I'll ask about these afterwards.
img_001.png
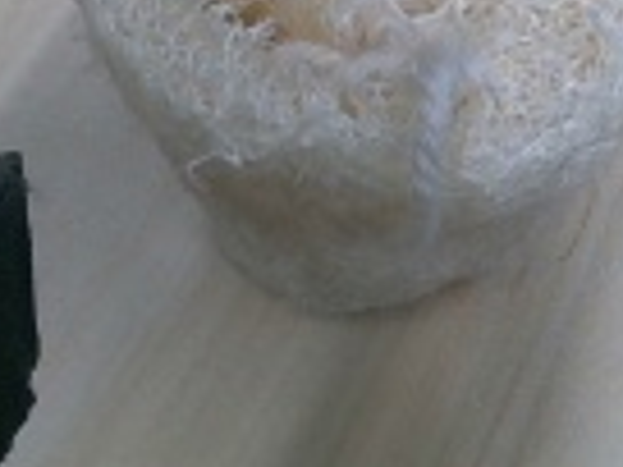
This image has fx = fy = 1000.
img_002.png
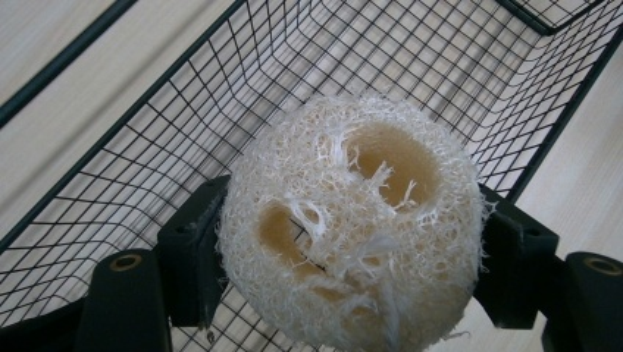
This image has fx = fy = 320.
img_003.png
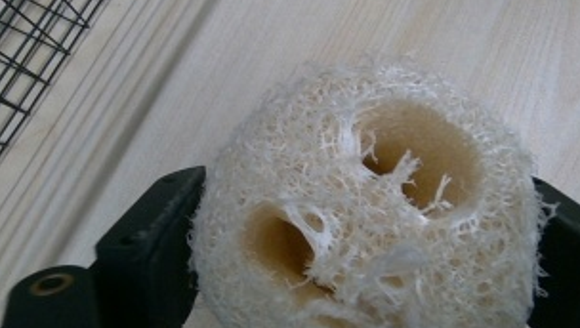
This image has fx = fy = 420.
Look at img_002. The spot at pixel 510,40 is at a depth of 24 cm.
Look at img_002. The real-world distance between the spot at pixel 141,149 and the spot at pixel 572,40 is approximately 32 cm.
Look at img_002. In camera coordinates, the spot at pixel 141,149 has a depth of 20 cm.
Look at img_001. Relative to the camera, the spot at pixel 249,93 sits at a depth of 9 cm.
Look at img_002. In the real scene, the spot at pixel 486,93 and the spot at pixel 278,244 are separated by 22 cm, point to point.
